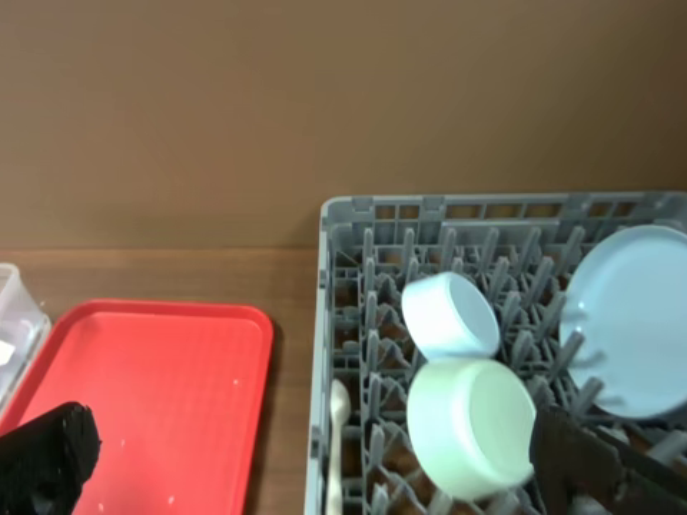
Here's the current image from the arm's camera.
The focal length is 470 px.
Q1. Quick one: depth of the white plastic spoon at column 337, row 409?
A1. That's 19.0 in.

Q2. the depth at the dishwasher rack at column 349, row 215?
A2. I'd say 25.2 in.

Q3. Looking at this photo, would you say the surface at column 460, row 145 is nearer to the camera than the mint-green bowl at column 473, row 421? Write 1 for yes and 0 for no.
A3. 0

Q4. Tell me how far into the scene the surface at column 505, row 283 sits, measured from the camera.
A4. About 24.9 in from the camera.

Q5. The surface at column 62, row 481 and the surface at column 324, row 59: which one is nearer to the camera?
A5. The surface at column 62, row 481.

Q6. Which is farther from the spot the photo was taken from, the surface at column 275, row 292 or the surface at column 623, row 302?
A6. The surface at column 275, row 292 lies farther out.

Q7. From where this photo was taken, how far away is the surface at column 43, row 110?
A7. About 21.1 in.

